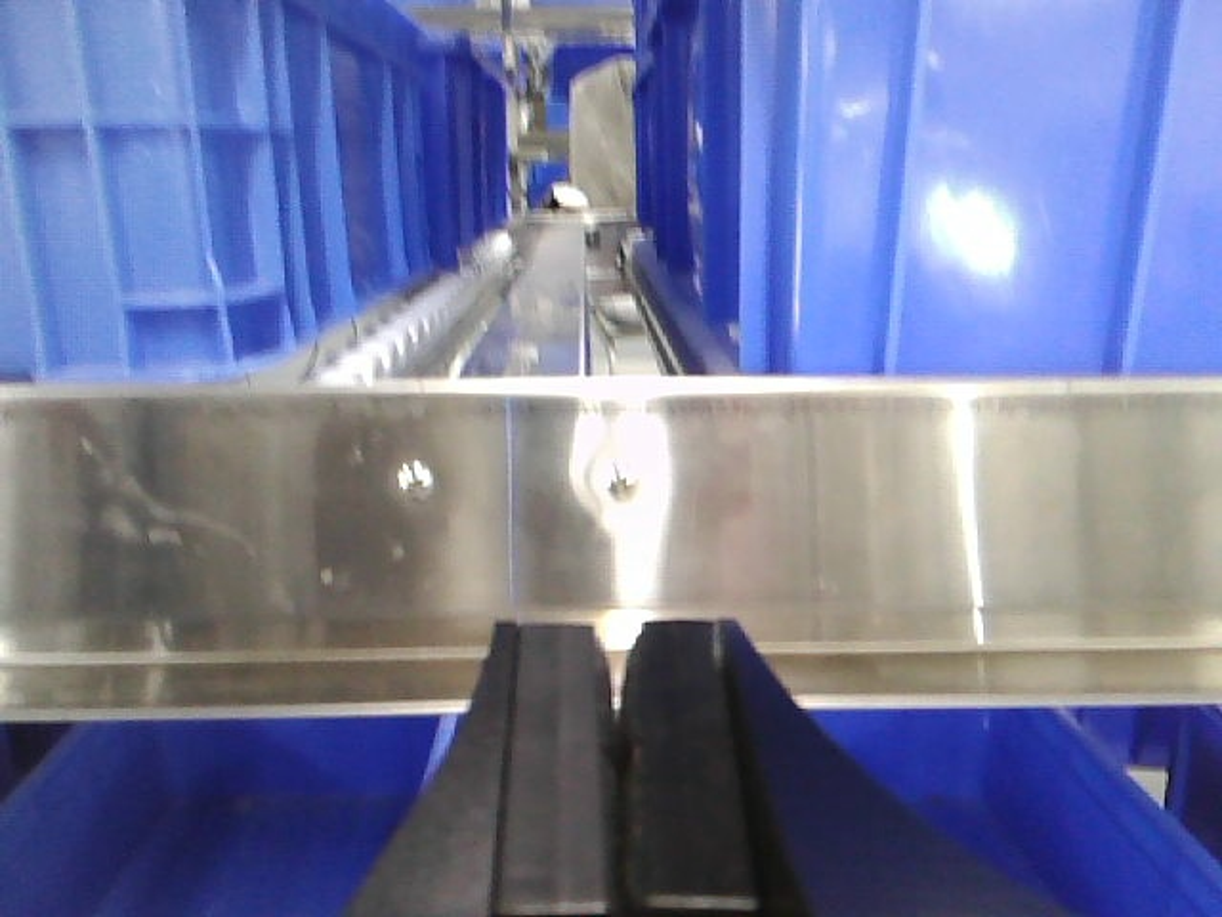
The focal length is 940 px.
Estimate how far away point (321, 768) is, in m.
0.915
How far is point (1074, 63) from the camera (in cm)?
25.9
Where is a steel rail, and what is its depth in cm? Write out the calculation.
Location: (862, 516)
Endpoints: (608, 379), (612, 650)
Apparent size = √((612 - 608)² + (650 - 379)²) = 271 px
Actual size ≈ 7.2 cm
Distance from the camera = focal length · actual size / apparent size = 940 · 7.2 / 271 = 25.0 cm
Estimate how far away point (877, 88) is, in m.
0.260
